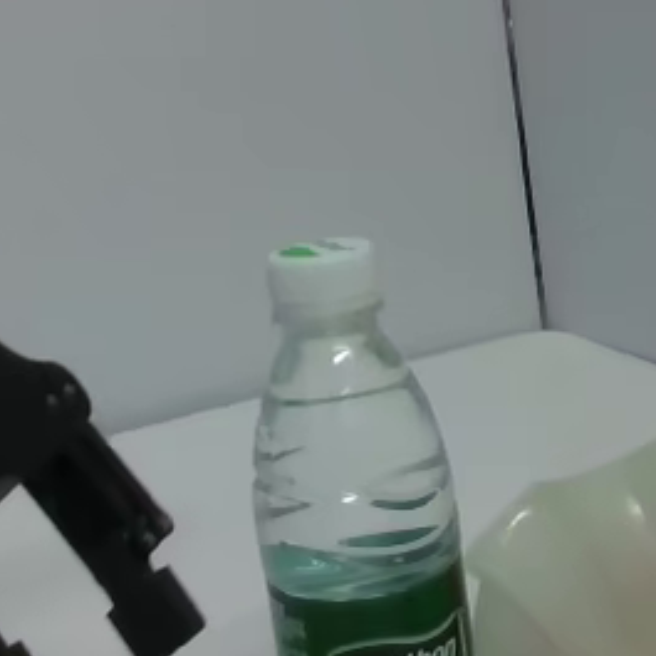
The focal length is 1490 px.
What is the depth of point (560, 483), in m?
0.557
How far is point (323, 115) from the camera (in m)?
0.911
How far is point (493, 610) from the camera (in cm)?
48.1
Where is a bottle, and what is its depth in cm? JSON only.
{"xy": [357, 533], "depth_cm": 42.6}
